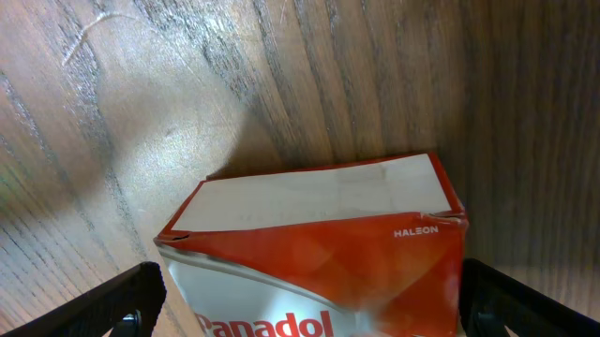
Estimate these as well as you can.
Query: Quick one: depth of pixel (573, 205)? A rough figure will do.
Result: Its depth is about 9 cm.
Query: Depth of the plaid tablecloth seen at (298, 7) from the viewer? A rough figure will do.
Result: There isn't a plaid tablecloth in this view.
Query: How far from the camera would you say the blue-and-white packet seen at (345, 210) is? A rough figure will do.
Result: I can't find the blue-and-white packet in this picture.
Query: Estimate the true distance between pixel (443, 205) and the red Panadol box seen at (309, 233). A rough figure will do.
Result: My estimate is 3 cm.
